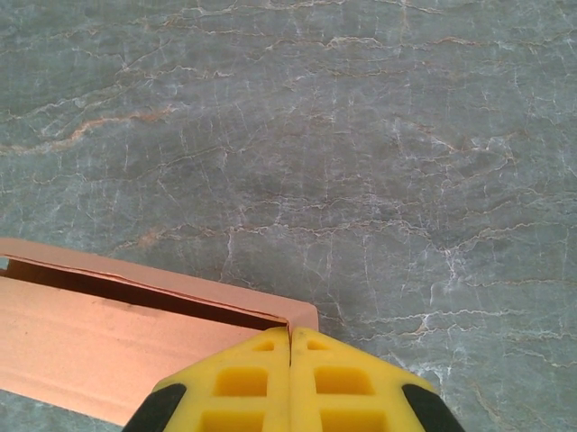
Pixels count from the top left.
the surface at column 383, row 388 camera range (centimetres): 6
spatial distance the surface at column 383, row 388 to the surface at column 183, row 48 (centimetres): 31
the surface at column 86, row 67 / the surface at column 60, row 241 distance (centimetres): 15
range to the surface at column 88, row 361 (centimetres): 13
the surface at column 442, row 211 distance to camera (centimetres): 24
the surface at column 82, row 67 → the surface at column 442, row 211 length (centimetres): 31
